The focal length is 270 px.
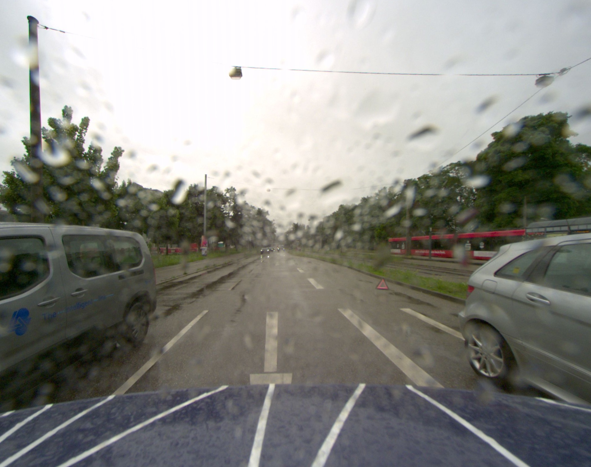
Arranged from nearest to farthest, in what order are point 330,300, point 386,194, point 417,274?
point 330,300 → point 417,274 → point 386,194

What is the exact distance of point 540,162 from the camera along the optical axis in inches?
1451

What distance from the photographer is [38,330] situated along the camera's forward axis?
2177 mm

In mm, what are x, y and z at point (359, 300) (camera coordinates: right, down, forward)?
(1814, 1984, 7991)

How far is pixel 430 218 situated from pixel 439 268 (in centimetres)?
4386

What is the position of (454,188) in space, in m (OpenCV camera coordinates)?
(29.07, -8.16, 53.24)

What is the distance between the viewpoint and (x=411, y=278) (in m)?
11.0

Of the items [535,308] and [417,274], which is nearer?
[535,308]

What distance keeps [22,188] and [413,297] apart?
24.0m

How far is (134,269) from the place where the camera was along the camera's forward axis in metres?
4.09

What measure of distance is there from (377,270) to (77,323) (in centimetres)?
1349

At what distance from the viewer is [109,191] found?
40.1 ft

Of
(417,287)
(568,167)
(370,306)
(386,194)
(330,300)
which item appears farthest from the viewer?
(386,194)

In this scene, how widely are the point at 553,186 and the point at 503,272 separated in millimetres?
45417

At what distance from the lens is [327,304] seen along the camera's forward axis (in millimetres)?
7322

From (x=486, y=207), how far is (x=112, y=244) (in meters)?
47.6

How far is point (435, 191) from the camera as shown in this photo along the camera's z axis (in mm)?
50561

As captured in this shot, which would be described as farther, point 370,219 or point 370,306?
point 370,219

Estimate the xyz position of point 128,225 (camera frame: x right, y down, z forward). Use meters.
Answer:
(-17.80, -0.87, 26.91)

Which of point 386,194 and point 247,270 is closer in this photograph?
point 247,270

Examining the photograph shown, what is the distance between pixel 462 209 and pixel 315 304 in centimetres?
4897

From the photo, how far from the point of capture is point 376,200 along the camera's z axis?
80155mm

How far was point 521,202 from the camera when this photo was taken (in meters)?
39.5
